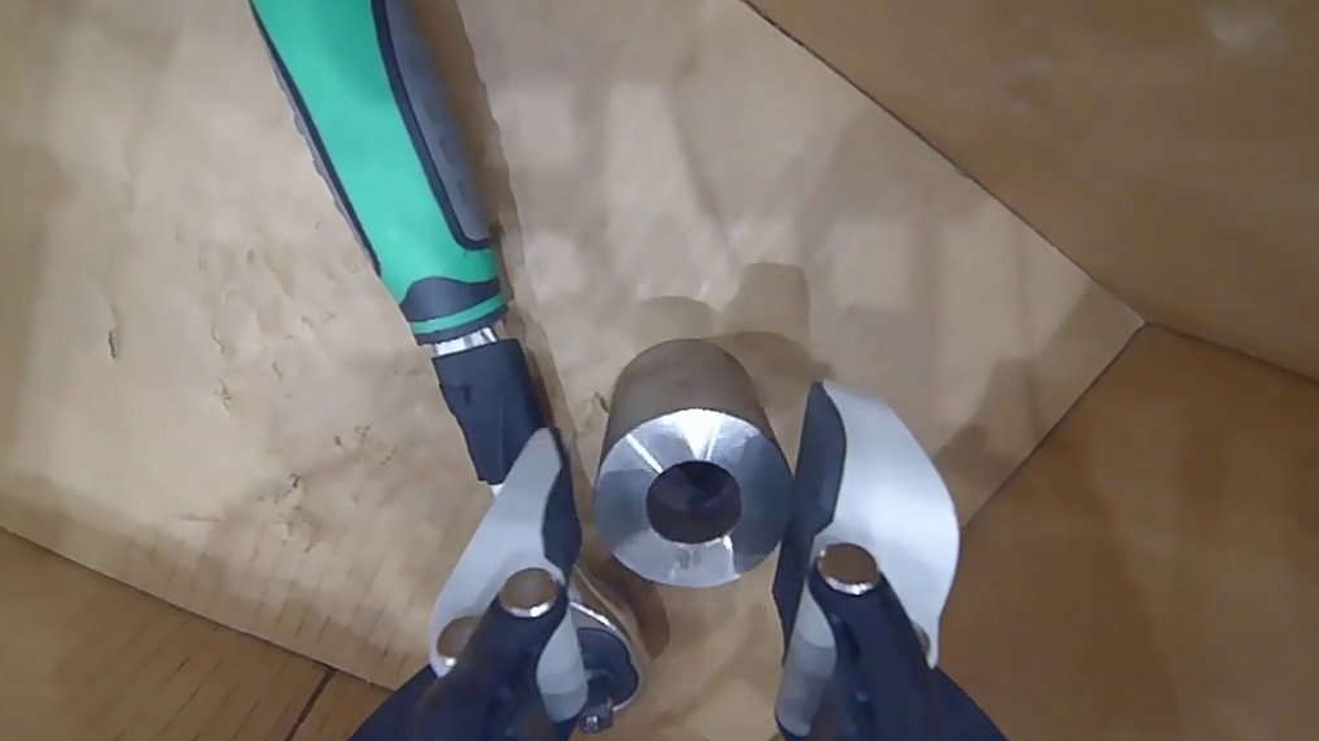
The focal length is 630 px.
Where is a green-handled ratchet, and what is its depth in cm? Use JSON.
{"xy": [338, 23], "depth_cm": 10.8}
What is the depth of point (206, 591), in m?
0.182
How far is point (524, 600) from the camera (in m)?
0.085
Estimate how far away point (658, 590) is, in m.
0.195
